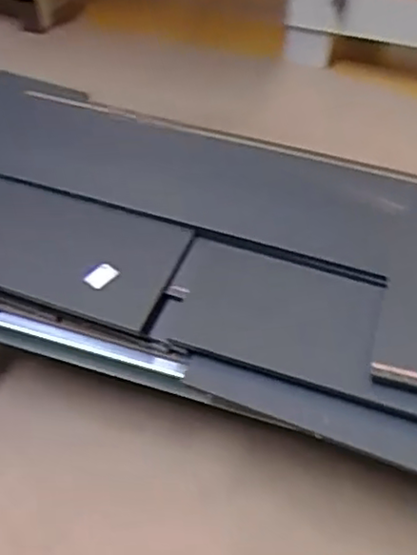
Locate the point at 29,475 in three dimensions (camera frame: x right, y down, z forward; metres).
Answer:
(-0.445, 0.489, 1.585)

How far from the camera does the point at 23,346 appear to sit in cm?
148.2

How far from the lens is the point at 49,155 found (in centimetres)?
164.7

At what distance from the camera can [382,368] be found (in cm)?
126.9

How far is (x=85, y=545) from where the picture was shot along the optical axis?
1.475 metres

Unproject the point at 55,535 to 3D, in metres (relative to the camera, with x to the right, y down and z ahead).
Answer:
(-0.359, 0.605, 1.491)

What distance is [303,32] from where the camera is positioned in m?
2.666

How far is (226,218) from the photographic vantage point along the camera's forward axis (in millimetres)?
1553

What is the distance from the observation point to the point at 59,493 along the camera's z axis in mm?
1563

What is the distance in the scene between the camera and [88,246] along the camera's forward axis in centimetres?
147.4

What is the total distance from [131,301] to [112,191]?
0.306 metres

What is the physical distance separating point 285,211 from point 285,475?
0.634m

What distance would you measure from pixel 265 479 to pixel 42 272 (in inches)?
28.67

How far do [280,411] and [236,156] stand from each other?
2.160ft

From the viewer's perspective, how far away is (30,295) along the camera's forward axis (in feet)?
4.673

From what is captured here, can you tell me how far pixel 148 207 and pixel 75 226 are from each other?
17.2 cm

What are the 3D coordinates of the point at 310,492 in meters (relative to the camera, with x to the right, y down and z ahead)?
(0.249, 0.521, 1.586)

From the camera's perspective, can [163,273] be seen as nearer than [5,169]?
Yes

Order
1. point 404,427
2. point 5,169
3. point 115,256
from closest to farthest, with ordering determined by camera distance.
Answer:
point 404,427
point 115,256
point 5,169

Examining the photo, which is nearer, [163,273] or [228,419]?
[163,273]

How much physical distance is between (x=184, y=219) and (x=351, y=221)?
0.373 meters

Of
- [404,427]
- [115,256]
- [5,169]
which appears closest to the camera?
[404,427]
